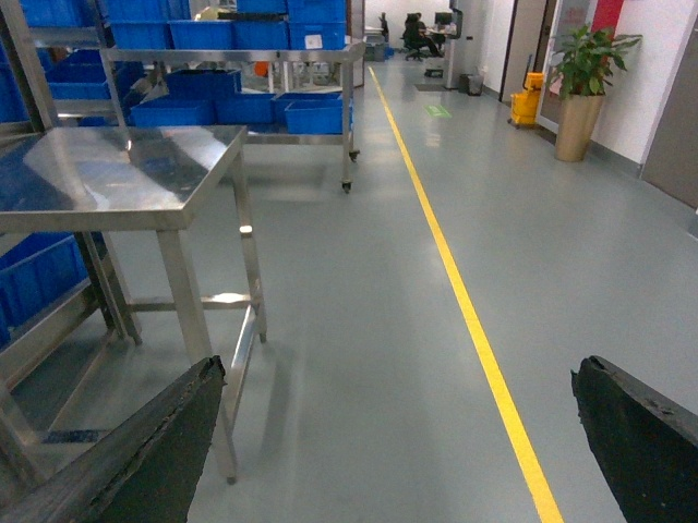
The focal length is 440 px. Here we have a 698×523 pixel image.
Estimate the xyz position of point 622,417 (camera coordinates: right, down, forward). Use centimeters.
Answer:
(5.1, 2.8, 8.4)

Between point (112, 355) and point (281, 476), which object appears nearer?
point (281, 476)

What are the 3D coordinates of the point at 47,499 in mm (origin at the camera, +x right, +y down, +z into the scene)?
(-43, 32, 61)

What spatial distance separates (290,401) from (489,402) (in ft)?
2.06

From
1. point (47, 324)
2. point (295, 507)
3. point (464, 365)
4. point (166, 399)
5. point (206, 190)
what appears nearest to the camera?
point (166, 399)

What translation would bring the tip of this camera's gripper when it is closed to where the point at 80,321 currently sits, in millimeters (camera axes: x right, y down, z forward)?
(-915, 144, 1329)

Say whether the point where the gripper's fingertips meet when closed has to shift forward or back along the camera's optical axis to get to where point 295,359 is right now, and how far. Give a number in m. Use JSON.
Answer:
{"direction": "forward", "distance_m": 1.455}

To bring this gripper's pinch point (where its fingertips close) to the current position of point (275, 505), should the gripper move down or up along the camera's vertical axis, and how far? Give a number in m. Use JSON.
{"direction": "down", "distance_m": 0.563}

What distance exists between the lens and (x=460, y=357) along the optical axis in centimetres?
157.0

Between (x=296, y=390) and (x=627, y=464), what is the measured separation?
1.41 m

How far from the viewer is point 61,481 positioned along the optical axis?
2.53 inches

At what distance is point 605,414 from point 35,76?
1.50 meters

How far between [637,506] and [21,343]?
146.3 cm

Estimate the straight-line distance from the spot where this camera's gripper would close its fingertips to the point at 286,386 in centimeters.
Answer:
141.0

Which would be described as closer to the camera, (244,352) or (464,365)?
(244,352)

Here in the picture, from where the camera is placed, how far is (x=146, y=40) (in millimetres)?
2579

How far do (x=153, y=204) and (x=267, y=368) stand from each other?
2.924 feet

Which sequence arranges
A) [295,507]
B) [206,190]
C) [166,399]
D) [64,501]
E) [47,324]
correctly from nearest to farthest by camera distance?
[64,501], [166,399], [206,190], [295,507], [47,324]

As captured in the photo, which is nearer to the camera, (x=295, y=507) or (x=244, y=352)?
(x=295, y=507)

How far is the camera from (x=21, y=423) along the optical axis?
1.00m

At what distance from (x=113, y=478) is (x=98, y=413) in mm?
1534

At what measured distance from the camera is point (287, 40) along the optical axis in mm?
2682

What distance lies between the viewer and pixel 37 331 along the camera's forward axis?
1.23 metres

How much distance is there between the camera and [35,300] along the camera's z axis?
4.321 ft

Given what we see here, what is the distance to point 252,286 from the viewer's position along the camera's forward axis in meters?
1.50

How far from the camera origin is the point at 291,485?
1.14 metres

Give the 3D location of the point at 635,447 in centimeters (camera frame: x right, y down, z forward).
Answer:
(5.2, 3.3, 8.2)
